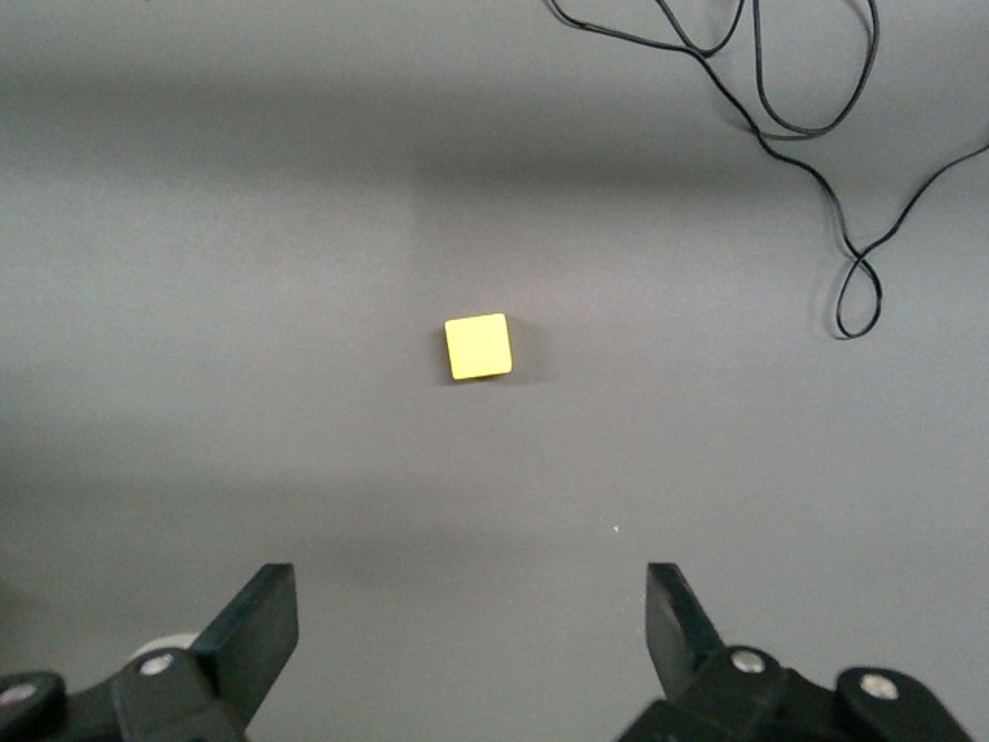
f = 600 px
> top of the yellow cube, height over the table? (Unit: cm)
4.6
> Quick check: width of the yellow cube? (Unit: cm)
5.1
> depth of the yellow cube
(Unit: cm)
50.8
